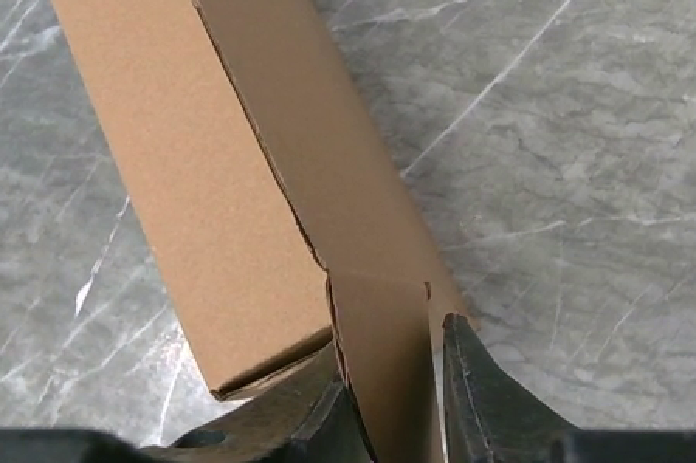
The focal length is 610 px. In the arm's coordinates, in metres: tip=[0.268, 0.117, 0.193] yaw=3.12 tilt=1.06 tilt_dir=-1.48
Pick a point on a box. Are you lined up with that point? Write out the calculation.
Box: at (285, 229)
Going straight down, the gripper lands at: (492, 346)
Offset right in the image: about -0.035 m
Offset up in the image: about 0.027 m
Image right, in the arm's axes = (cos(yaw), sin(yaw)) = (cos(3.12), sin(3.12)) = (-1.000, 0.022)
Image up, in the arm's axes = (-sin(yaw), cos(yaw)) = (-0.022, -1.000)
Move = offset right * image right + offset up * image up = -0.035 * (-1.000, 0.022) + 0.027 * (-0.022, -1.000) = (0.034, -0.028) m
Goal = tip + move = (0.268, 0.117) + (0.034, -0.028) = (0.302, 0.089) m
Length of the move = sqrt(0.034^2 + (-0.028)^2) = 0.044 m
Lined up (within 0.02 m)? 0.044 >= 0.02, so no
